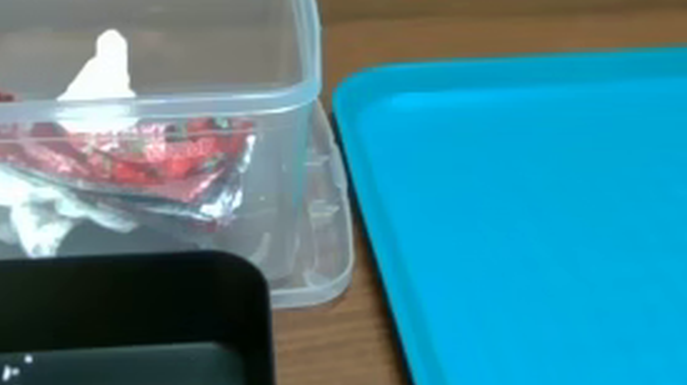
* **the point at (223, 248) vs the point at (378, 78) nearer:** point at (223, 248)
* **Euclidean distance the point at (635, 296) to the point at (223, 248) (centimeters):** 18.0
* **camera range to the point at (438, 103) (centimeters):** 50.4
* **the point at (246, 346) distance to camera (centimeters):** 32.6
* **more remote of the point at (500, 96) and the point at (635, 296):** point at (500, 96)
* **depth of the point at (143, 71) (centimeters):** 46.1
